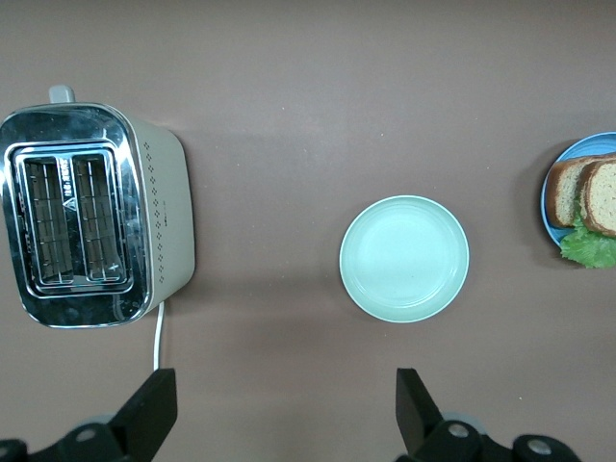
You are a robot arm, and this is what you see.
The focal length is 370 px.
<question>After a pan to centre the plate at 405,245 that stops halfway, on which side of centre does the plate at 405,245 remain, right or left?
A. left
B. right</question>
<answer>B. right</answer>
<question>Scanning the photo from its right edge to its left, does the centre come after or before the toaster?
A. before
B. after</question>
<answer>A. before</answer>
